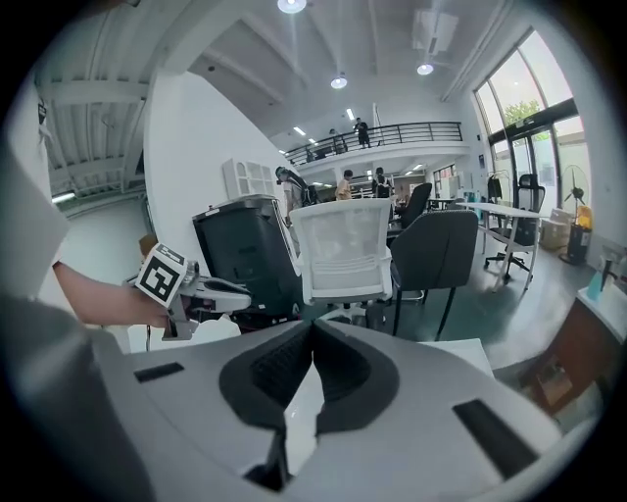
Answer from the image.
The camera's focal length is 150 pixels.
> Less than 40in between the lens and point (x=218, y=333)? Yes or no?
Yes
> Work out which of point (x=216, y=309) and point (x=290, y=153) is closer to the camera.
Point (x=216, y=309)
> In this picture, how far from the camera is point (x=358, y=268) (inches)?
Roughly 29.6in
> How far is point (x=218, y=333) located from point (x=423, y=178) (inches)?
Roughly 282.0in
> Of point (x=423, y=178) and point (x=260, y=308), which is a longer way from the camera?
Point (x=423, y=178)
